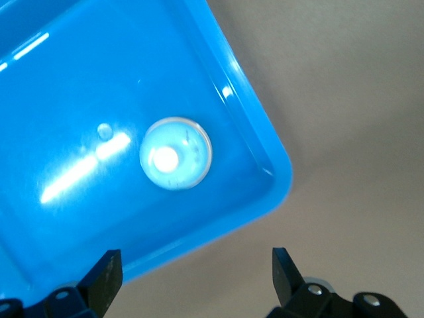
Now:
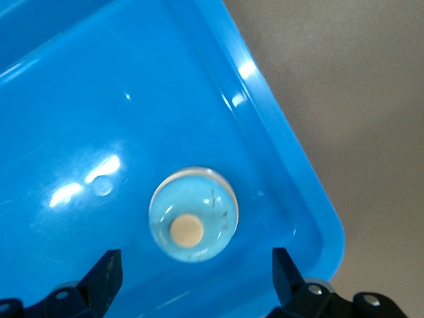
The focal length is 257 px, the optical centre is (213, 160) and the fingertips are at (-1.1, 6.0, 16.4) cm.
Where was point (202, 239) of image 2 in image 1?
[179, 167]
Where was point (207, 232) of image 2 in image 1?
[183, 163]
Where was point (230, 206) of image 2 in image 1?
[201, 144]
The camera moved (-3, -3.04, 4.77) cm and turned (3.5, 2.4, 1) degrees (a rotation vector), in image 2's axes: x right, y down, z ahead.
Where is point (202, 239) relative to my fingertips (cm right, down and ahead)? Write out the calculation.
In image 1: (179, 167)
Lens distortion: small
Without the rotation = (179, 167) rotated by (-3.5, -2.4, -1) degrees = (168, 184)
Parallax in y = 184 − 239 = -55 px
Pixels from centre = 184 − 160 = 24 px
Depth = (focal length × move down − pixels from centre × move ahead) ÷ parallax = (257 × (-3.04) − 24 × 4.77) ÷ (-55) = (-781.28 − 114.48) ÷ (-55) = -895.76 ÷ (-55) = 16.3 cm
Right of the camera = (x − centre x) × depth ÷ focal length = (202 − 213) × 16.3 ÷ 257 = -0.7 cm
Down from the camera = (y − centre y) × depth ÷ focal length = (239 − 160) × 16.3 ÷ 257 = 5.0 cm
Offset = (right, down, depth) − fingertips = (-0.7, 5.0, 16.3) − (-1.1, 6.0, 16.4) = (0.4, -1.0, -0.1) cm
Would closing now pinch that exact spot? yes
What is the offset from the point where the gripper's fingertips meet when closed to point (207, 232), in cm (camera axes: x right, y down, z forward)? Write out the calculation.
In image 1: (183, 163)
Lens distortion: small
Without the rotation = (183, 163) rotated by (-3.5, -2.4, -1) degrees = (172, 179)
Parallax in y = 179 − 232 = -53 px
Pixels from centre = 179 − 160 = 19 px
Depth = (focal length × move down − pixels from centre × move ahead) ÷ parallax = (257 × (-3.04) − 19 × 4.77) ÷ (-53) = (-781.28 − 90.63) ÷ (-53) = -871.91 ÷ (-53) = 16.5 cm
Right of the camera = (x − centre x) × depth ÷ focal length = (207 − 213) × 16.5 ÷ 257 = -0.4 cm
Down from the camera = (y − centre y) × depth ÷ focal length = (232 − 160) × 16.5 ÷ 257 = 4.6 cm
Offset = (right, down, depth) − fingertips = (-0.4, 4.6, 16.5) − (-1.1, 6.0, 16.4) = (0.7, -1.4, 0.1) cm
Would closing now pinch that exact spot? maybe
